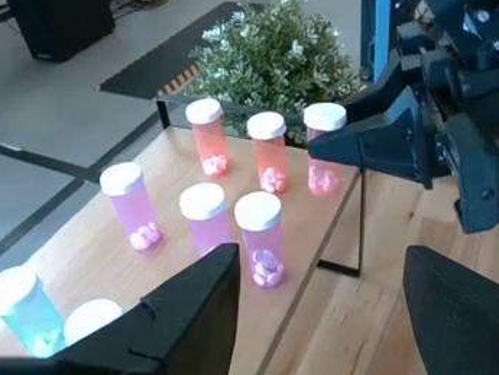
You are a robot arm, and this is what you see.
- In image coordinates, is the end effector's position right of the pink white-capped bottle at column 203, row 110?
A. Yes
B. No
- A
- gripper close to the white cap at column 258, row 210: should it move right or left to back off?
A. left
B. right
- B
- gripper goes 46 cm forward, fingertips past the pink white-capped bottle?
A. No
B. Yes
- B
